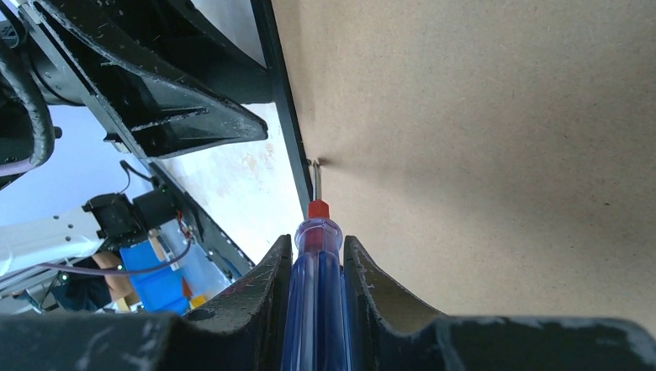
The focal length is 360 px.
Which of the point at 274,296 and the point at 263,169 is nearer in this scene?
the point at 274,296

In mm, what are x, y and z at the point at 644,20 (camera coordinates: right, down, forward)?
(83, -43, 95)

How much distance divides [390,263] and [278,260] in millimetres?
130

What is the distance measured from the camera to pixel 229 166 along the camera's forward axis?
0.391 meters

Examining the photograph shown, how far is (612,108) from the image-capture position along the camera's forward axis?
0.107m

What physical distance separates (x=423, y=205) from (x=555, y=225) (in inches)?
2.40

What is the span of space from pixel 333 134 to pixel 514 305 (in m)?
0.130

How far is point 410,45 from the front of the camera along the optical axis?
15.1 cm

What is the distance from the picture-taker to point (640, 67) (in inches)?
3.90

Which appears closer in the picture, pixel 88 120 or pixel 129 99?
pixel 129 99

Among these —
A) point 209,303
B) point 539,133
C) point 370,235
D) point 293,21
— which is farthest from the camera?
point 370,235

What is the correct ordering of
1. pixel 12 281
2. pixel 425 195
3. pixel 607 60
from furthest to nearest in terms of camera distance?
pixel 12 281
pixel 425 195
pixel 607 60

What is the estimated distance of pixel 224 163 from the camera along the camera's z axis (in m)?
0.398

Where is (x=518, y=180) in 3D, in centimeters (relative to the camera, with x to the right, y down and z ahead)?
(7.3, -0.2, 13.8)

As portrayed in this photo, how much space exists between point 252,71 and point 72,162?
0.772m

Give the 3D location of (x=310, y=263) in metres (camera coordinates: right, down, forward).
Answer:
(-0.006, 0.028, 0.132)

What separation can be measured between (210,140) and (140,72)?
2.05 inches

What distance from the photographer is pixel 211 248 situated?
0.593 meters

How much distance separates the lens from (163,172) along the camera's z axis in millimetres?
662

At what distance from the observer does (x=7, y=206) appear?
29.72 inches

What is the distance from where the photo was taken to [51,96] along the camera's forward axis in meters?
0.230

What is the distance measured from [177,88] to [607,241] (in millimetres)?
203

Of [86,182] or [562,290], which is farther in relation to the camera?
[86,182]
